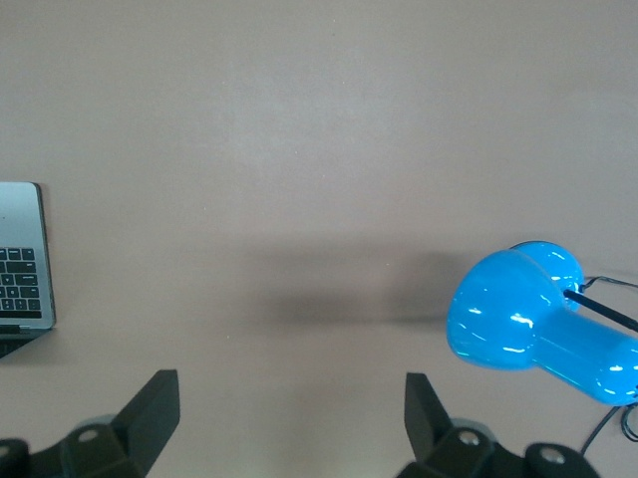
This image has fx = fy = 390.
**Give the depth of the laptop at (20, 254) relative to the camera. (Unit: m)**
I'd estimate 0.538 meters.

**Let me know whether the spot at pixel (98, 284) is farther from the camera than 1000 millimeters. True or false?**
False.

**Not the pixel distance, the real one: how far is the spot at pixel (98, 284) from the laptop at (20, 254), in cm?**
~11.1 centimeters

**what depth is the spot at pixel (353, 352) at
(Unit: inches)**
22.6 inches.

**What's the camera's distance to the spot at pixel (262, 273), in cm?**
55.4 centimeters, roughly.

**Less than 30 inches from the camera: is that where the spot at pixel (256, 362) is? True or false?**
True.

